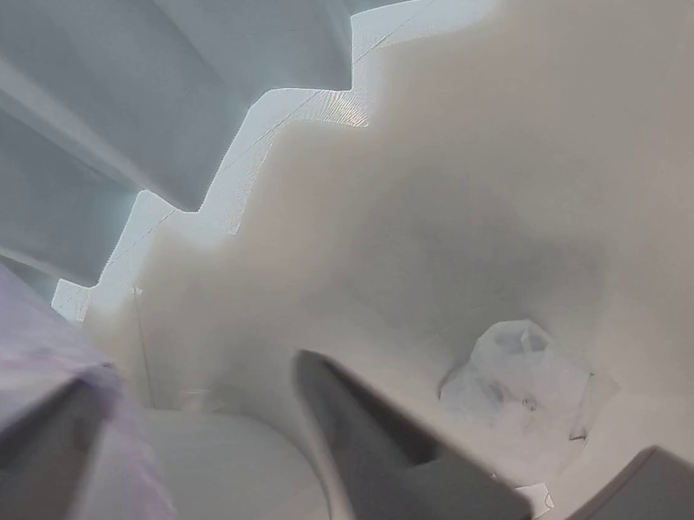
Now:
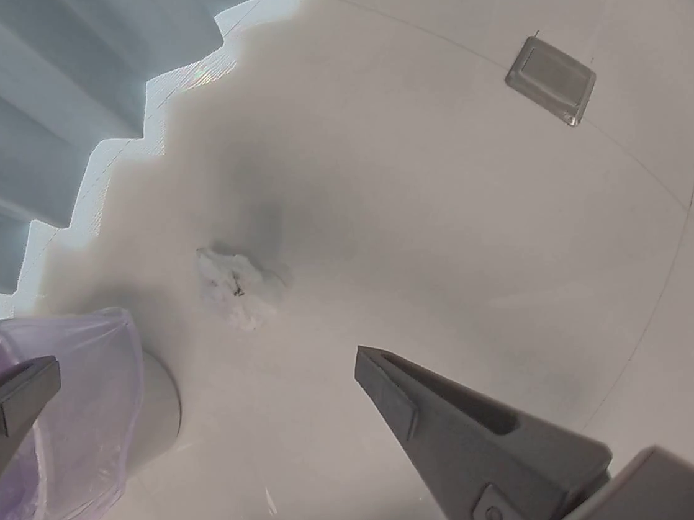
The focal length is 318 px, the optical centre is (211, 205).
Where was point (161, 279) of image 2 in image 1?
[356, 342]
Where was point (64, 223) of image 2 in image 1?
[192, 204]
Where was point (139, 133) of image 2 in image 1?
[344, 81]
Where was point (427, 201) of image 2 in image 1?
out of view
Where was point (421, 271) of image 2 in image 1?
out of view
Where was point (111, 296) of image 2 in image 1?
[248, 342]
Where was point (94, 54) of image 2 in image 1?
out of view
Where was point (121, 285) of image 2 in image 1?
[272, 328]
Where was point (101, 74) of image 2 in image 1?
out of view
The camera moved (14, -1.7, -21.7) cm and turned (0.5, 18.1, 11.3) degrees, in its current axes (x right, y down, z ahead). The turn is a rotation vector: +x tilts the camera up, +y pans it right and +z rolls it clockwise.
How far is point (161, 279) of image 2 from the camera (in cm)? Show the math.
Same point in image 1: (356, 342)
Lens distortion: too large to triangulate
Depth by eye ≈ 48.8 cm
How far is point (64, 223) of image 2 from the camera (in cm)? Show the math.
Same point in image 1: (192, 204)
Lens distortion: too large to triangulate
Depth by eye ≈ 57.2 cm
